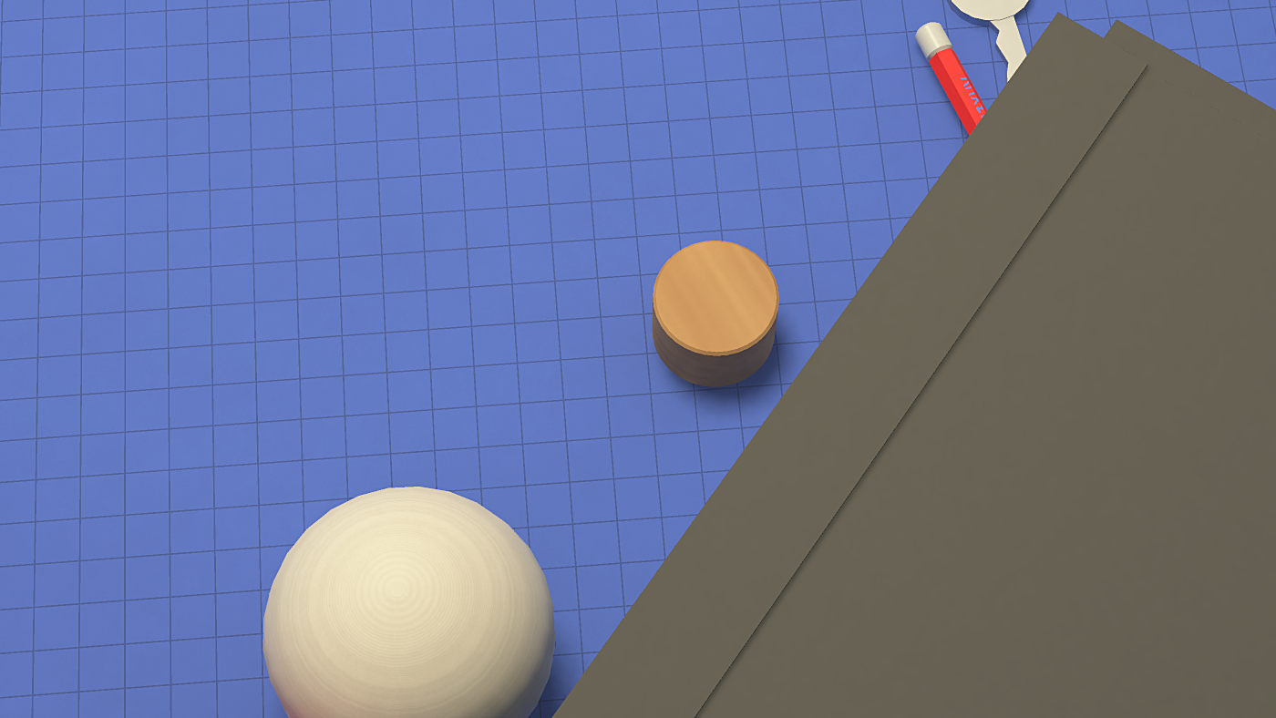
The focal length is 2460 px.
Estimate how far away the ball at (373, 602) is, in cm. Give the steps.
True size ≈ 6.3 cm
Edge pixels: (268, 602), (551, 602)
Size in pixels = 551 - 268 = 283 px
Depth = focal length · true size / size in pixels = 2460 · 6.3 / 283 = 54.8 cm
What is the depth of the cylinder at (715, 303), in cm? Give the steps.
True size ≈ 3.7 cm
Edge pixels: (713, 386), (717, 241)
Size in pixels = √((717 - 713)² + (386 - 241)²) = 145 px
Depth = focal length · true size / size in pixels = 2460 · 3.7 / 145 = 62.8 cm
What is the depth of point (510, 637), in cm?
54.0
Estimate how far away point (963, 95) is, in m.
0.647
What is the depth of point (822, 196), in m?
0.643
